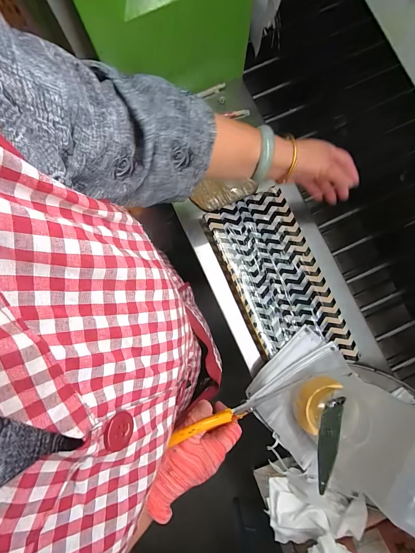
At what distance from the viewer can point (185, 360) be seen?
256mm

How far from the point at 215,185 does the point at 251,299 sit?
22.9cm

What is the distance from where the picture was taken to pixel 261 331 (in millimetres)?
497

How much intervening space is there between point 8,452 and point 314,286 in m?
0.469

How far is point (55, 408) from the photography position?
156 mm

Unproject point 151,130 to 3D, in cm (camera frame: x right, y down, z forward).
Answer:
(-5.6, -14.8, 28.2)

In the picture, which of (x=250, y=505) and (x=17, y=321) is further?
(x=250, y=505)

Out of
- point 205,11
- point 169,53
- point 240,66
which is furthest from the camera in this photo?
point 240,66

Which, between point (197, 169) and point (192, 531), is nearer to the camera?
point (197, 169)

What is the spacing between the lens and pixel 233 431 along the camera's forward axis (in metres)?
0.331

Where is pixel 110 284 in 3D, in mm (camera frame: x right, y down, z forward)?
(-64, 6, 185)

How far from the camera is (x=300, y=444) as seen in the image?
45.3cm

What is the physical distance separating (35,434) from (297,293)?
432 millimetres

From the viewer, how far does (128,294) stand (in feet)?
0.643

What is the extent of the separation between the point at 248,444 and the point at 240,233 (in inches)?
44.45

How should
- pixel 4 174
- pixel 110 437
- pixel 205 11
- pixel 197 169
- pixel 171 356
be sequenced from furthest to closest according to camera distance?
1. pixel 205 11
2. pixel 197 169
3. pixel 171 356
4. pixel 110 437
5. pixel 4 174

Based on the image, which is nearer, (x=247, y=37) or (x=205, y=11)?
(x=205, y=11)

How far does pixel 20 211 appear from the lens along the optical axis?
0.137 metres

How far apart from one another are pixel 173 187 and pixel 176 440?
28.6 cm

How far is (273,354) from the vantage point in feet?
1.609

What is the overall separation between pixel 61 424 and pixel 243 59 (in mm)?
638

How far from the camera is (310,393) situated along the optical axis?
1.385ft

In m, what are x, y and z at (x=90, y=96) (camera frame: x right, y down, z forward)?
(-0.098, -0.152, 0.236)
